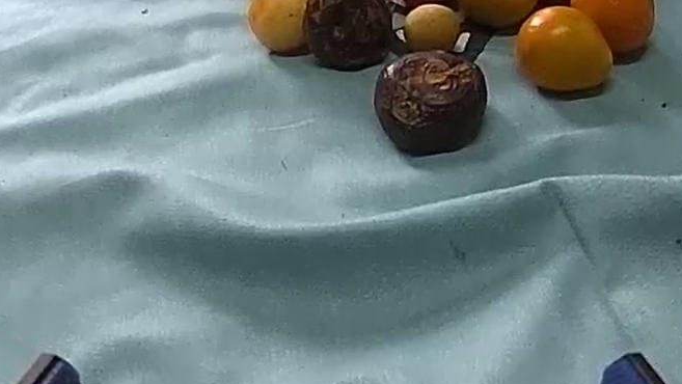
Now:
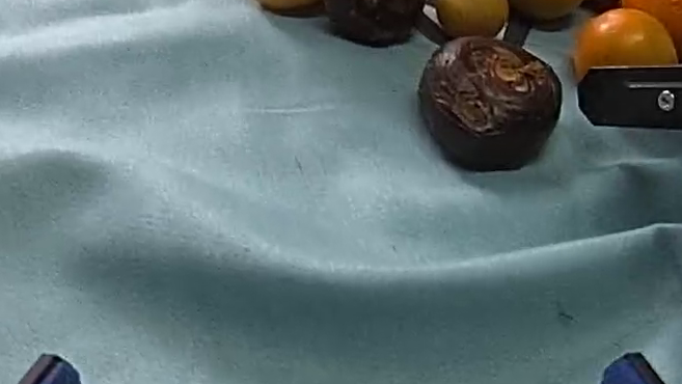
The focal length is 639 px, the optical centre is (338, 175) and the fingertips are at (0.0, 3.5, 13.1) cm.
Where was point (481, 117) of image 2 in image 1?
[411, 113]
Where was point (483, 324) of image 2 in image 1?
[393, 261]
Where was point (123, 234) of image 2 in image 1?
[153, 219]
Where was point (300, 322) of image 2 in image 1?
[269, 266]
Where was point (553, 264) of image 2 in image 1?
[450, 213]
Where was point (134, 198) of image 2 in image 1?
[161, 196]
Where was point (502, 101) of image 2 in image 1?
[428, 99]
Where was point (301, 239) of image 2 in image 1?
[274, 213]
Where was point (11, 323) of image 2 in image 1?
[84, 285]
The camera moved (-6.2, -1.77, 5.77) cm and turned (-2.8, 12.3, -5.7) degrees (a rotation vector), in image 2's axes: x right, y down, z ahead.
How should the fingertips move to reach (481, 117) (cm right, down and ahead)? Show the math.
Same point in image 1: (411, 113)
Lens distortion: small
With the camera's turn undone = (411, 113) rotated by (2.8, -12.3, 5.7) degrees = (281, 82)
Shift in x = 281 − 481 = -200 px
Pixels from centre = 281 − 338 = -57 px
Depth = (focal length × move right − pixels from centre × move ahead) / shift = (639 × (-6.2) − (-57) × 5.77) / (-200) = (-3961.8 − (-328.89)) / (-200) = -3632.91 / (-200) = 18.2 cm
Right of the camera = (x − centre x) × depth / focal length = (481 − 338) × 18.2 / 639 = 4.1 cm
Down from the camera = (y − centre y) × depth / focal length = (117 − 175) × 18.2 / 639 = -1.7 cm
Offset = (right, down, depth) − fingertips = (4.1, -1.7, 18.2) − (0.0, 3.5, 13.1) = (4.1, -5.2, 5.1) cm
If I closed now, would that point be between the fingertips? no
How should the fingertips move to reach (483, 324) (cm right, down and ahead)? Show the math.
Same point in image 1: (393, 261)
Lens distortion: small
With the camera's turn undone = (393, 261) rotated by (2.8, -12.3, 5.7) degrees = (248, 228)
Shift in x = 248 − 483 = -235 px
Pixels from centre = 248 − 338 = -90 px
Depth = (focal length × move right − pixels from centre × move ahead) / shift = (639 × (-6.2) − (-90) × 5.77) / (-235) = (-3961.8 − (-519.3)) / (-235) = -3442.5 / (-235) = 14.6 cm
Right of the camera = (x − centre x) × depth / focal length = (483 − 338) × 14.6 / 639 = 3.3 cm
Down from the camera = (y − centre y) × depth / focal length = (324 − 175) × 14.6 / 639 = 3.4 cm
Offset = (right, down, depth) − fingertips = (3.3, 3.4, 14.6) − (0.0, 3.5, 13.1) = (3.3, -0.1, 1.5) cm
If I closed now, would that point be between the fingertips? maybe
